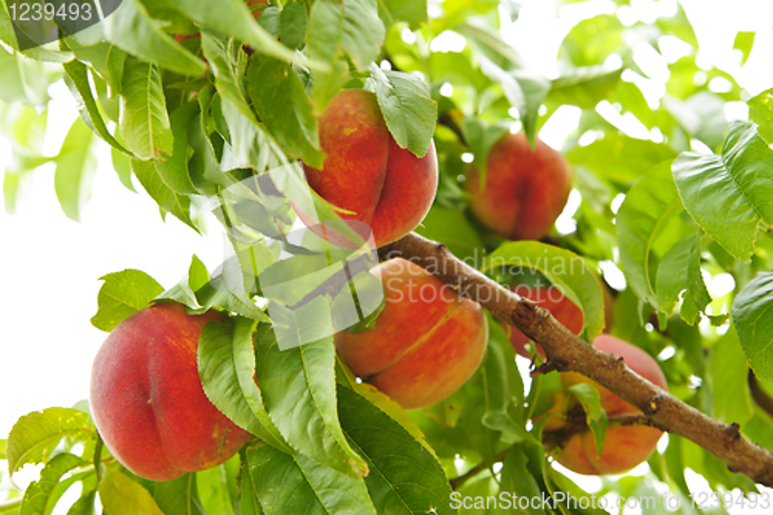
**What is the longest dimension of the ripe peach at [160, 396]? Tell me briefly.**
The estimated length of the ripe peach at [160, 396] is 7.2 cm.

